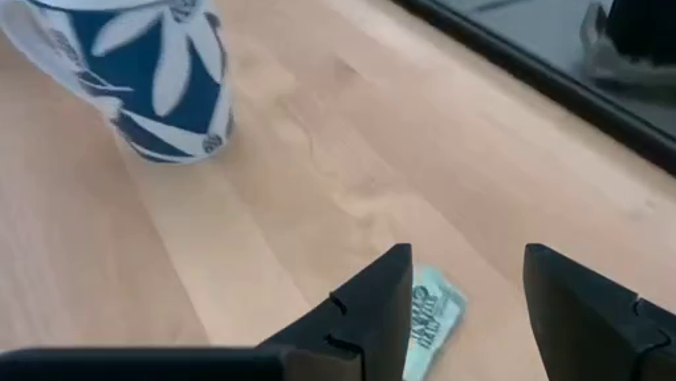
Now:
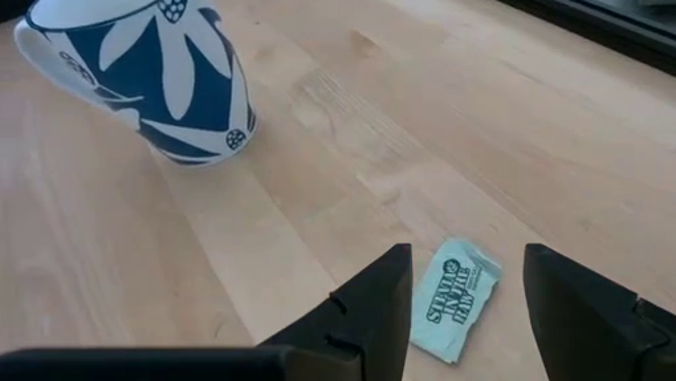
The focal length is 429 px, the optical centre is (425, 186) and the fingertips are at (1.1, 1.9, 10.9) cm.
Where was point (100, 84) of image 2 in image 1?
[87, 68]
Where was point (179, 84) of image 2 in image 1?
[170, 82]
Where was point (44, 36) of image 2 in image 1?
[39, 11]
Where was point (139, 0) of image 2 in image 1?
out of view
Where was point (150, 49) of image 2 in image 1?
[149, 44]
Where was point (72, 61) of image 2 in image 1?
[62, 40]
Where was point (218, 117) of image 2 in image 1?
[200, 119]
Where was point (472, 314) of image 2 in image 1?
[437, 339]
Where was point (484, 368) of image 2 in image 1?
out of view
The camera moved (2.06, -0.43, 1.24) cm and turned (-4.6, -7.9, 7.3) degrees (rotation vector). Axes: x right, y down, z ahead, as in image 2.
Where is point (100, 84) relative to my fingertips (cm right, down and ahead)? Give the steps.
Match in image 1: (87, 68)
Lens distortion: small
With the camera's turn undone = (87, 68) rotated by (4.6, 7.9, -7.3) degrees = (155, 81)
Shift in x = 155 − 100 = 55 px
Pixels from centre = 155 − 425 = -270 px
Depth = (focal length × move right − pixels from centre × move ahead) ÷ shift = (429 × 2.06 − (-270) × 1.24) ÷ 55 = (883.74 − (-334.8)) ÷ 55 = 1218.54 ÷ 55 = 22.2 cm
Right of the camera ≈ -17.1 cm
Down from the camera ≈ -5.3 cm
Offset = (right, down, depth) − fingertips = (-17.1, -5.3, 22.2) − (1.1, 1.9, 10.9) = (-18.2, -7.2, 11.3) cm
Is that point where the fingertips would close? no
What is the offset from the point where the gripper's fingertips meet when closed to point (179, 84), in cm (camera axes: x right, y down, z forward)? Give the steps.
Match in image 1: (170, 82)
Lens distortion: small
With the camera's turn undone = (170, 82) rotated by (4.6, 7.9, -7.3) degrees = (228, 82)
Shift in x = 228 − 179 = 49 px
Pixels from centre = 228 − 425 = -197 px
Depth = (focal length × move right − pixels from centre × move ahead) ÷ shift = (429 × 2.06 − (-197) × 1.24) ÷ 49 = (883.74 − (-244.28)) ÷ 49 = 1128.02 ÷ 49 = 23.0 cm
Right of the camera ≈ -13.3 cm
Down from the camera ≈ -5.5 cm
Offset = (right, down, depth) − fingertips = (-13.3, -5.5, 23.0) − (1.1, 1.9, 10.9) = (-14.4, -7.4, 12.1) cm
Is that point where the fingertips would close? no
